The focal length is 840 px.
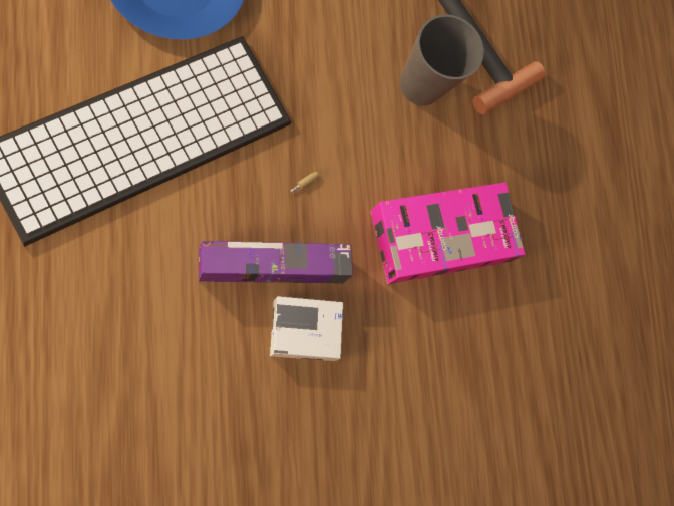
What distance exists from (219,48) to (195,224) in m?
0.231

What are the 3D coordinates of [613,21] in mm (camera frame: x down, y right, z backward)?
(-342, 409, -1247)

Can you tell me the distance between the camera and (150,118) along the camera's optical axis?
103.0 cm

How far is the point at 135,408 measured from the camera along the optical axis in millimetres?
964

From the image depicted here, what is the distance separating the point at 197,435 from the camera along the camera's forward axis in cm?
97.3

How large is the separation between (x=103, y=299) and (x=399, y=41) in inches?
20.68

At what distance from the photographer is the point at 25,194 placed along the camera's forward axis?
976 millimetres

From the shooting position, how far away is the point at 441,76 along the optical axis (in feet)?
3.370

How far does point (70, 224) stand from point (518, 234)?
55.2 cm

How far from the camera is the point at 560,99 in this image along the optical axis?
1194 mm

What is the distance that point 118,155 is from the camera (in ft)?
3.310

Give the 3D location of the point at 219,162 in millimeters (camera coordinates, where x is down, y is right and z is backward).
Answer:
(-114, -148, -1054)

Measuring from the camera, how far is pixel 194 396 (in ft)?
3.222

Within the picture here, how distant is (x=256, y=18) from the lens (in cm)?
111.1

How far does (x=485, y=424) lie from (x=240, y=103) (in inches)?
19.98

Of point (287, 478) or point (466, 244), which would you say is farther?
point (466, 244)

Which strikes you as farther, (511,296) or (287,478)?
(511,296)

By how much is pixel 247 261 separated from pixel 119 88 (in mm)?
270

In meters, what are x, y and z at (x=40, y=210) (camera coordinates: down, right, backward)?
(-0.049, -0.343, -0.975)

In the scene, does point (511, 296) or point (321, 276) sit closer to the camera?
point (321, 276)

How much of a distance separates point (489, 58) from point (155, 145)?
469 mm
